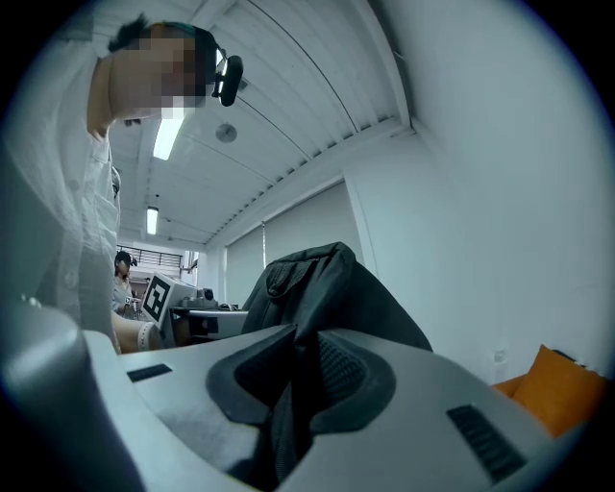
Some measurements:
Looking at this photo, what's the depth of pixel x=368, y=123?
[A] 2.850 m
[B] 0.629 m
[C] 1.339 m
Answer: [C] 1.339 m
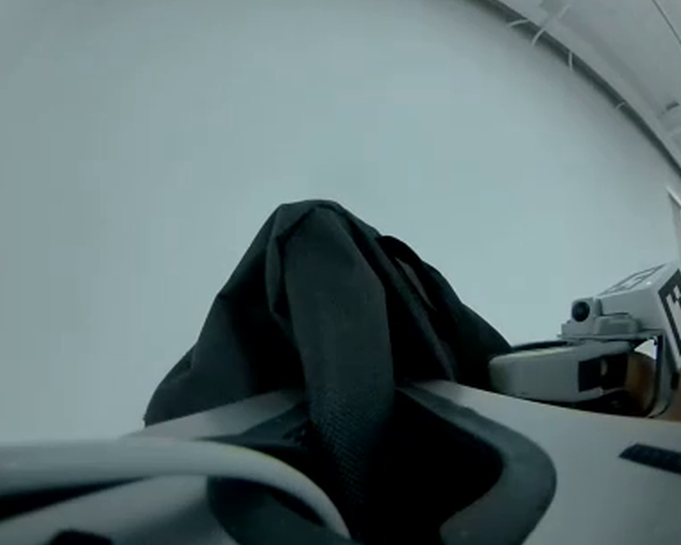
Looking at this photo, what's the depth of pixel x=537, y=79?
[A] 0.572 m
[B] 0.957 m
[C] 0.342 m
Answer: [B] 0.957 m
